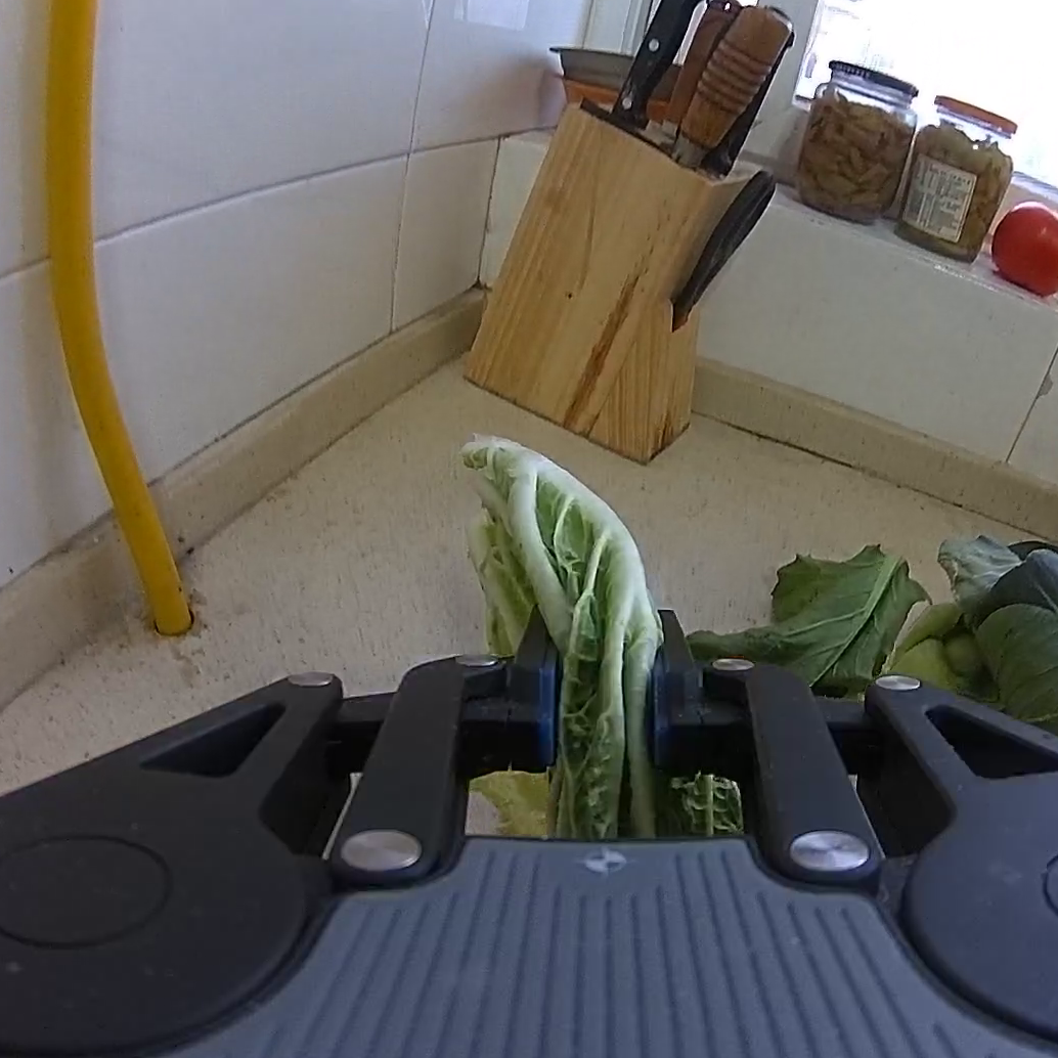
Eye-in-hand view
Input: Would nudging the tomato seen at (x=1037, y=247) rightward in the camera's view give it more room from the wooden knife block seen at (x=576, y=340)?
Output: Yes.
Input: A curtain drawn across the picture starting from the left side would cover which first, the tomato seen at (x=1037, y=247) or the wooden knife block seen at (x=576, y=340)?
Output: The wooden knife block.
